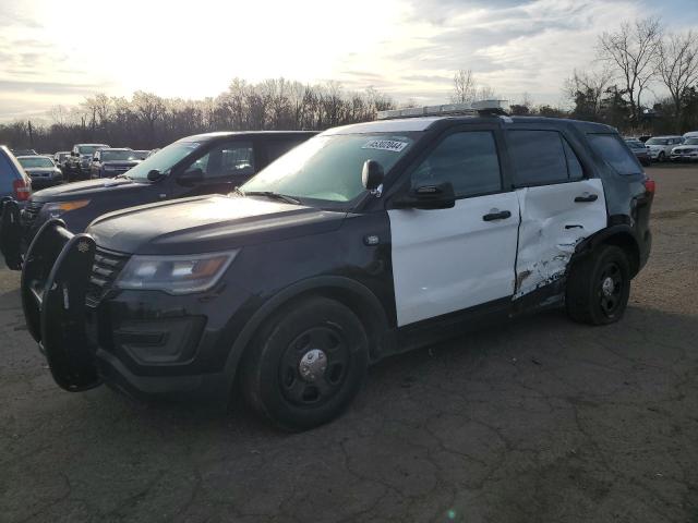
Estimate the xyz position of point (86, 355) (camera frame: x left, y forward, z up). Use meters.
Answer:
(1.40, 3.04, -0.50)

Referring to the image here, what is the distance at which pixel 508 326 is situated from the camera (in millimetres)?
5191

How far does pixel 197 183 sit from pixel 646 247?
502cm

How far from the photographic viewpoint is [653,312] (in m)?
5.60

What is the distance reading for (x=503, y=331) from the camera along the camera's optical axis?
505 cm

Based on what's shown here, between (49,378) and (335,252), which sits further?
(49,378)

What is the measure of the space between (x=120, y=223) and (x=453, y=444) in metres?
2.33

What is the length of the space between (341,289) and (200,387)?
0.95 m

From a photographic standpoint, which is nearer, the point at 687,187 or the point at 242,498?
the point at 242,498

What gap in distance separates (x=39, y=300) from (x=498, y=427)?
2.81 meters

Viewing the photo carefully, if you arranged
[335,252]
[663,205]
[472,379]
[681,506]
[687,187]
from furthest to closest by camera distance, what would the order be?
[687,187] → [663,205] → [472,379] → [335,252] → [681,506]

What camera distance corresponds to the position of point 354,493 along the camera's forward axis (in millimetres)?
2762

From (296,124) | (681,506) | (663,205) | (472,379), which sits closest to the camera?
(681,506)

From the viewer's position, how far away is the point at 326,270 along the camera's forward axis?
3.21 m

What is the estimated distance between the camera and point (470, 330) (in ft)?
13.3

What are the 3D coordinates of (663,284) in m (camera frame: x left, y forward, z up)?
(-3.65, 6.61, -0.27)

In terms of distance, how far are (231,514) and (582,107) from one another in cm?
6481

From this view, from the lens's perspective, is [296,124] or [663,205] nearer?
[663,205]

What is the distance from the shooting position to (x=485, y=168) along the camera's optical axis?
4.14 meters

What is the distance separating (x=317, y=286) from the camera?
3.18 metres

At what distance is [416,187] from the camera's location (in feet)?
12.0

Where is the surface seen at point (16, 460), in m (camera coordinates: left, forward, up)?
(1.80, 3.09, -1.08)

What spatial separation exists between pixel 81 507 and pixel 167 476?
411 millimetres
